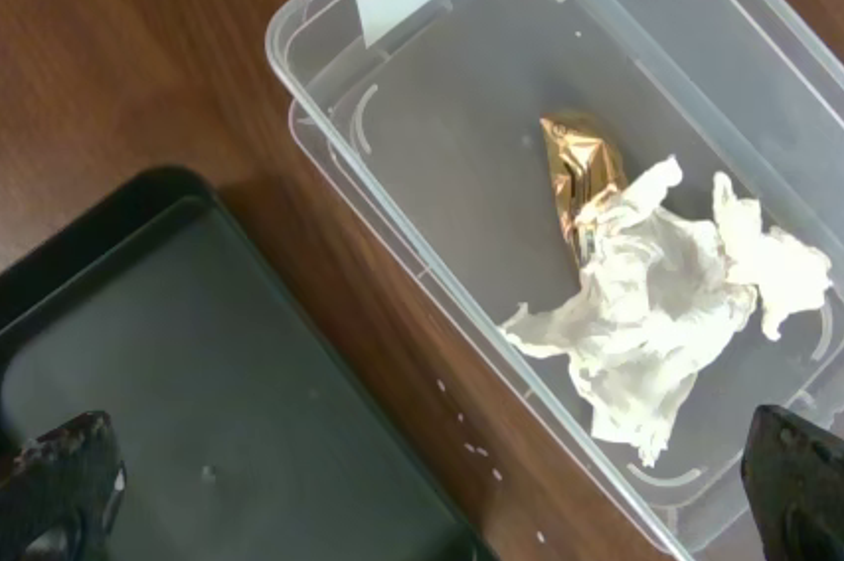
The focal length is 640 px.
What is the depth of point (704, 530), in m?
0.340
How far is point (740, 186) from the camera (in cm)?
36.6
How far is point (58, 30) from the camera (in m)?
0.356
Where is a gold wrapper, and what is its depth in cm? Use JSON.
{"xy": [584, 157], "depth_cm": 33.3}
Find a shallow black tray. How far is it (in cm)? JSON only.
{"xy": [141, 324], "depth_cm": 33.6}
